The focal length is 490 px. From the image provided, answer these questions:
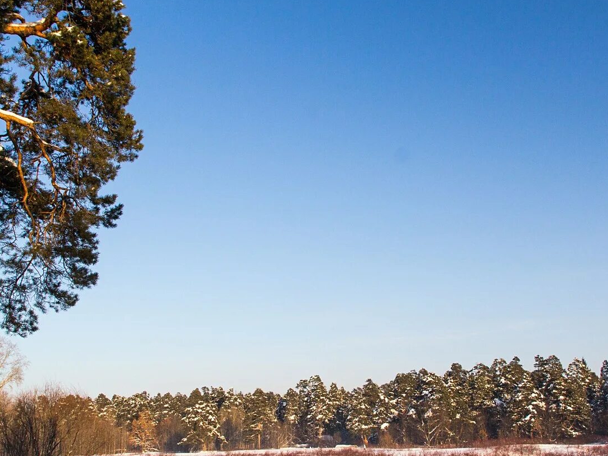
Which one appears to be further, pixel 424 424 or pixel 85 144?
pixel 424 424

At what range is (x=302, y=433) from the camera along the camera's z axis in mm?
72402

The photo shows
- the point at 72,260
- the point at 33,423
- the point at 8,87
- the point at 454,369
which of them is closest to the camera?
the point at 8,87

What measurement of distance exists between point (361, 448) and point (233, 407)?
3412 cm

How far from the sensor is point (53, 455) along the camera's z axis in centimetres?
1859

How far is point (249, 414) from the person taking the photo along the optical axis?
66.2m

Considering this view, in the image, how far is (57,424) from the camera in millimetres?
17553

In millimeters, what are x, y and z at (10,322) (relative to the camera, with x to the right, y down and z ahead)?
(-4794, 1569, 8131)

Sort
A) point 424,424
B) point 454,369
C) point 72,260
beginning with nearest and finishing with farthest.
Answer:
point 72,260, point 424,424, point 454,369

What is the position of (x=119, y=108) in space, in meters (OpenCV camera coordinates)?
(-2.75, -1.77, 7.64)

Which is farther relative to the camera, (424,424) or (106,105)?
(424,424)

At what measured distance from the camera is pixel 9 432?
1700 centimetres

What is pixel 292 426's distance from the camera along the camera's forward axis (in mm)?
72548

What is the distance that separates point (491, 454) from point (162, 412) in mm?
64711

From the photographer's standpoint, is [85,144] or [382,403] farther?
[382,403]

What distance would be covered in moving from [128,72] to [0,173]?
2732mm

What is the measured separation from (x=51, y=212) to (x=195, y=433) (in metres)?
56.8

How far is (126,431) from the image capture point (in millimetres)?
66635

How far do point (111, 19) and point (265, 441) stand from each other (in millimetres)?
66932

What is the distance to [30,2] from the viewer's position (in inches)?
272

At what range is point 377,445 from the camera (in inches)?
2088

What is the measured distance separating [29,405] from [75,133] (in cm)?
1440

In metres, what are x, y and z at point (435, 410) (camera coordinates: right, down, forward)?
(13.68, 19.04, 49.29)
